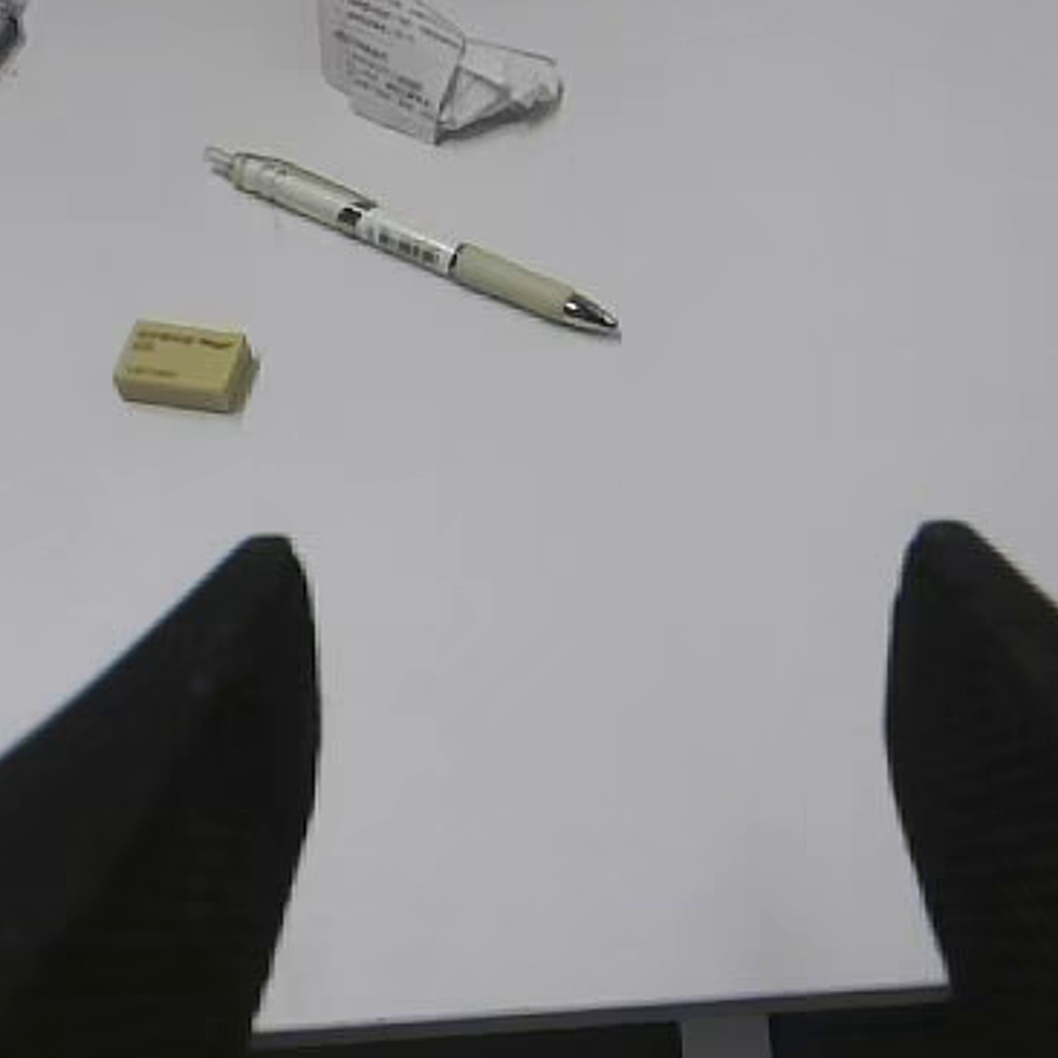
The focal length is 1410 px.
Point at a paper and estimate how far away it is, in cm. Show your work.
Pixel: (411, 73)
Edge pixels: (375, 120), (438, 16)
Apparent size = √((438 - 375)² + (120 - 16)²) = 122 px
True size ≈ 4.1 cm
Depth = focal length × true size / apparent size = 1410 × 4.1 / 122 = 47.4 cm
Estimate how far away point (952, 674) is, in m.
0.104
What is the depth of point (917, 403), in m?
0.417
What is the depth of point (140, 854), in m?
0.078
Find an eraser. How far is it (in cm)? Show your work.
Pixel: (174, 365)
Edge pixels: (119, 358), (251, 376)
Apparent size = √((251 - 119)² + (376 - 358)²) = 133 px
True size ≈ 3.6 cm
Depth = focal length × true size / apparent size = 1410 × 3.6 / 133 = 38.2 cm
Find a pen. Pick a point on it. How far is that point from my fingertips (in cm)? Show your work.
Where the fingertips would meet: pixel (613, 637), depth ≈ 12.1 cm
Pen: pixel (270, 177), depth ≈ 44.7 cm
Ahead = object depth - fingertip depth = 44.7 - 12.1 = 32.6 cm
Right of the fingertips ≈ -11.1 cm
Down from the fingertips ≈ -7.6 cm
Straight-line distance = √(ahead² + right² + down²) = √(32.6² + (-11.1)² + (-7.6)²) = 35.3 cm
